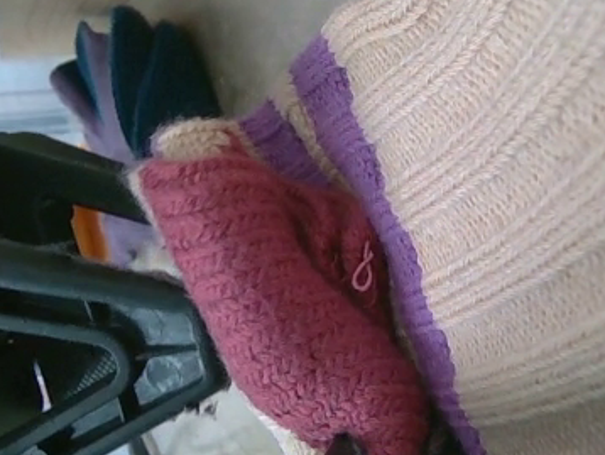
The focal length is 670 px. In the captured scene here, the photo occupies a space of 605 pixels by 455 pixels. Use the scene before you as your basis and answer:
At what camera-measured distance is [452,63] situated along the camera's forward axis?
82mm

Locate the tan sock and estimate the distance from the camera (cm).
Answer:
(306, 295), 8.6 cm

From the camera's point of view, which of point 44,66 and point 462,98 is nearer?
point 462,98

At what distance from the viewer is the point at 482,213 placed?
80 mm

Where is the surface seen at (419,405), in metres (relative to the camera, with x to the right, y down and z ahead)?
(0.015, 0.022, 0.082)

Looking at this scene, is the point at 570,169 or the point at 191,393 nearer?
the point at 570,169

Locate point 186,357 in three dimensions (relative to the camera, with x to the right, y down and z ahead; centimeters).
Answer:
(-1.7, 1.9, 10.0)

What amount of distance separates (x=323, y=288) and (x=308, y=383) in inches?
0.49

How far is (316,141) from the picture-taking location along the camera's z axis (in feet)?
0.356

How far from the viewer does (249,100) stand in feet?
0.530

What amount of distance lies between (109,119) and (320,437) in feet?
0.764

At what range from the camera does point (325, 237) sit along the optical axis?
0.094 m

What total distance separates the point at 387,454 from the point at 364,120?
0.047m

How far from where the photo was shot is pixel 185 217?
87 millimetres

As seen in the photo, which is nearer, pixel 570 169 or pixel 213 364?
pixel 570 169

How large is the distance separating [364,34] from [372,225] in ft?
0.091

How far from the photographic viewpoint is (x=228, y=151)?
9.4 centimetres

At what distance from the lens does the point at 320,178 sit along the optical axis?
4.26 inches
